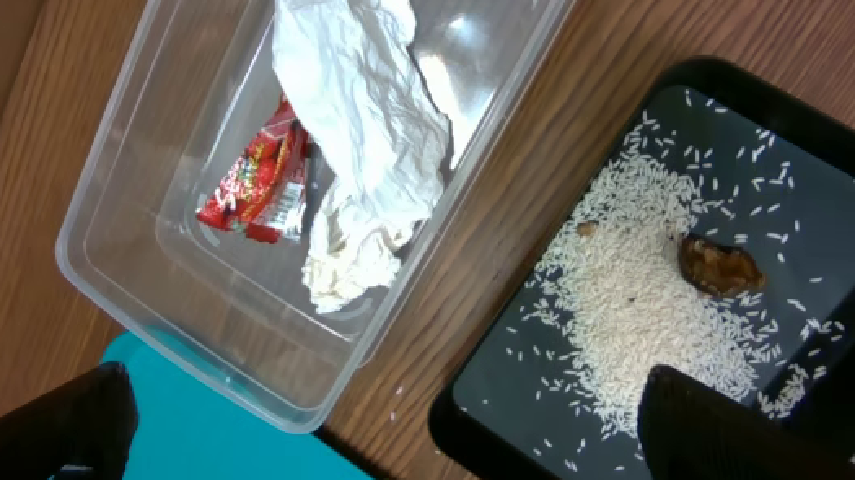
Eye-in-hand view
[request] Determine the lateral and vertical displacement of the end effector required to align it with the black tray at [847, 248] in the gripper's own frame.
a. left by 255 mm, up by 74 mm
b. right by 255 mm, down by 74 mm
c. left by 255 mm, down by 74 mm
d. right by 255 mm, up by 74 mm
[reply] b.
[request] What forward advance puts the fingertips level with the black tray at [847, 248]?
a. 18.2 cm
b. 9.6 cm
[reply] a.
